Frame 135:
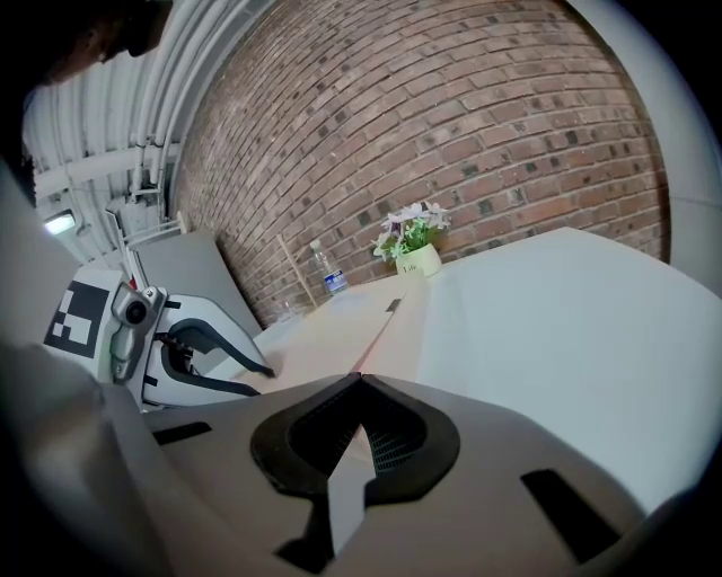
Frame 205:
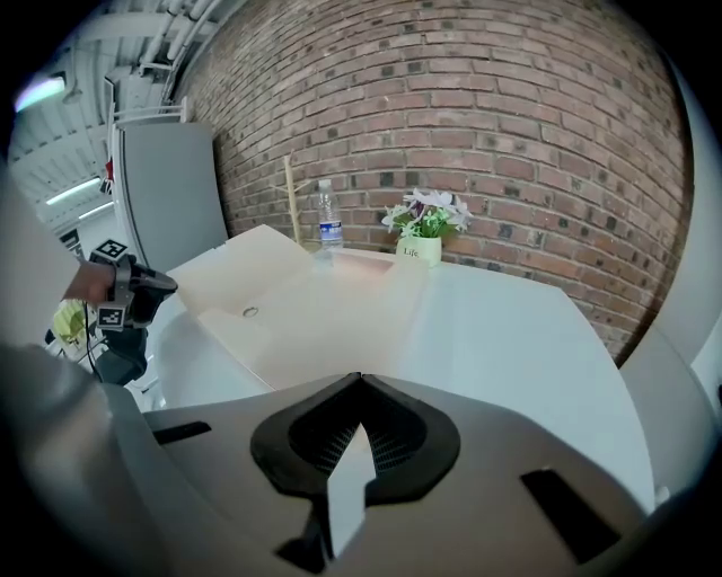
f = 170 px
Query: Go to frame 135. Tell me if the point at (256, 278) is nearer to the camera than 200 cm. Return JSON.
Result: {"estimate": true}
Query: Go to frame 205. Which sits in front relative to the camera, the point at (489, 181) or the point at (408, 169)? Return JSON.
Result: {"estimate": "point at (489, 181)"}
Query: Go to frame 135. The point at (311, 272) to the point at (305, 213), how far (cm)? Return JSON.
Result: {"estimate_cm": 25.3}
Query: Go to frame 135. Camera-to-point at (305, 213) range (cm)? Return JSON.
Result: {"estimate_cm": 62.5}
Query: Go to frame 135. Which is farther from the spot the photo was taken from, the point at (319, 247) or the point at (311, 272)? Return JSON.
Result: {"estimate": "point at (311, 272)"}
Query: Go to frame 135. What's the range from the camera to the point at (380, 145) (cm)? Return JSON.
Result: {"estimate_cm": 42.0}
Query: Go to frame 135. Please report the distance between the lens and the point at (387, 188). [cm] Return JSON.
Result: {"estimate_cm": 47.3}
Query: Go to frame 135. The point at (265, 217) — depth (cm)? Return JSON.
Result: {"estimate_cm": 71.9}
